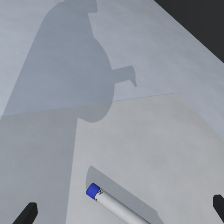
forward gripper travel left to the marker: 6.1 centimetres
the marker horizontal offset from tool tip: left: 1.0 centimetres
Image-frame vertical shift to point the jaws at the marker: down
